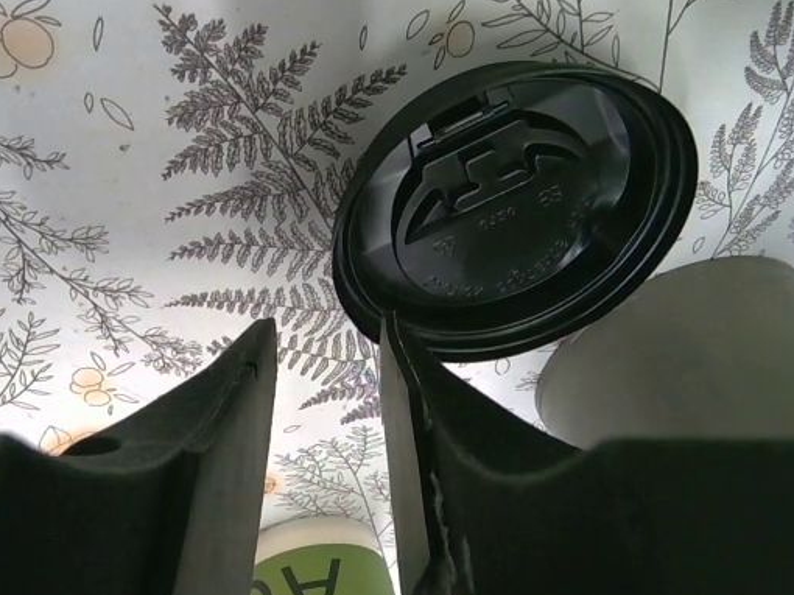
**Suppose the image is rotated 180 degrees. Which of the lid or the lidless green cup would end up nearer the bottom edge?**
the lid

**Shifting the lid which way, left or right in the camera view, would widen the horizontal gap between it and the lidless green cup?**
right

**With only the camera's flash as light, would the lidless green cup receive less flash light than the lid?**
yes

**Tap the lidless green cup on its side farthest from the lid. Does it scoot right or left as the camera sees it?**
right

